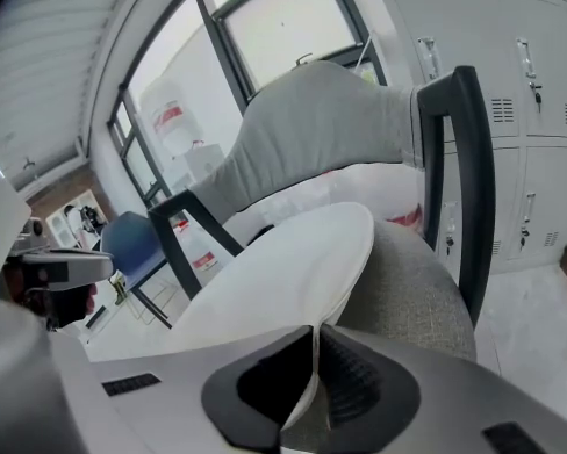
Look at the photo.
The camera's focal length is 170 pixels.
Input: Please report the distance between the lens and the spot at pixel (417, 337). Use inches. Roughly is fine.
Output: 4 inches.
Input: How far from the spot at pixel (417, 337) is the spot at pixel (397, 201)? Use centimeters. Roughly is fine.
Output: 67 centimeters.
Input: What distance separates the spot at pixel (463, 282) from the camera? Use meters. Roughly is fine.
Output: 0.12 meters.
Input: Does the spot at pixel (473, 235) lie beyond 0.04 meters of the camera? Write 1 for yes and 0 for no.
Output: 1
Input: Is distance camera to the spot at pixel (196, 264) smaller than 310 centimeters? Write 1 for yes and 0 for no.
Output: 1
